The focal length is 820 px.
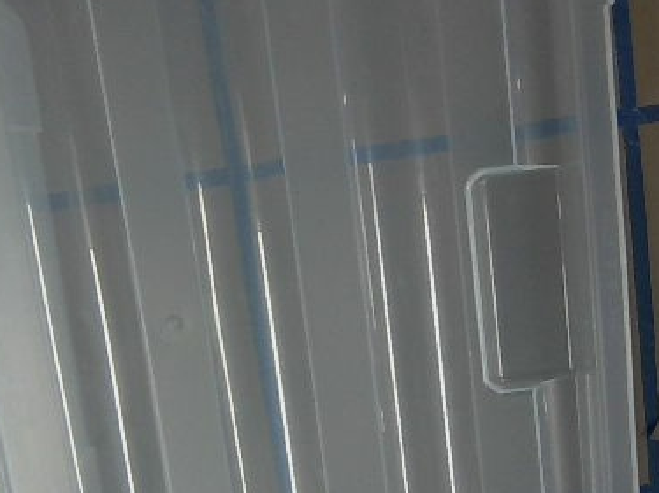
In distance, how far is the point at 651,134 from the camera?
1.630ft

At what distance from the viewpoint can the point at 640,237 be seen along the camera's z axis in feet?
1.652

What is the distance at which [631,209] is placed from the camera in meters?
0.502

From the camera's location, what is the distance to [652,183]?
0.500m
